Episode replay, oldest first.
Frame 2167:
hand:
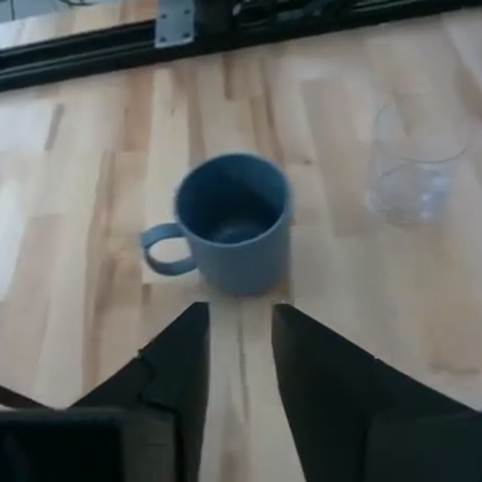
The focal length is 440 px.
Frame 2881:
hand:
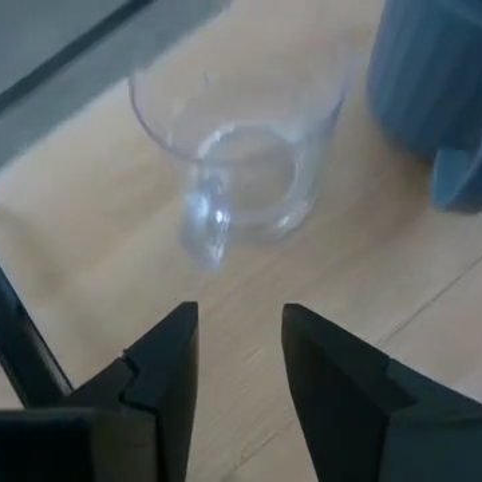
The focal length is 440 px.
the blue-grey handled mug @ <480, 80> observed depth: 14.1 cm
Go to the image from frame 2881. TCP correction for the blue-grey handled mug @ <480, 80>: 8.1 cm to the right and 5.8 cm up
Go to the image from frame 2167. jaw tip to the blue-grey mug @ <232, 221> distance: 28.6 cm
